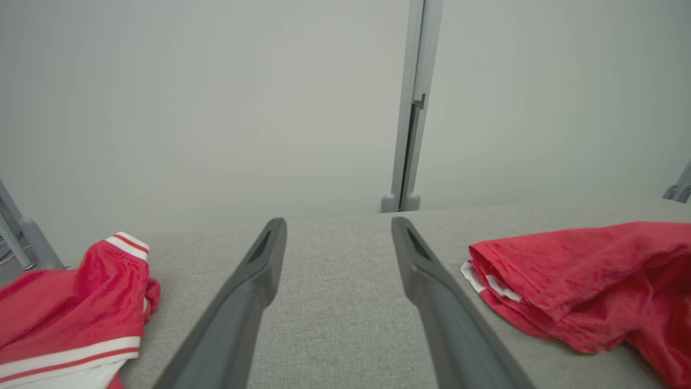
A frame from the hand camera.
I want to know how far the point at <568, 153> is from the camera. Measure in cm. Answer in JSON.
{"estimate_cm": 76.7}
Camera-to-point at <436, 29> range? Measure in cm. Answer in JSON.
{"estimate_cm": 57.3}
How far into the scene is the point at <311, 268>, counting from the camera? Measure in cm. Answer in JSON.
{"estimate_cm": 30.2}
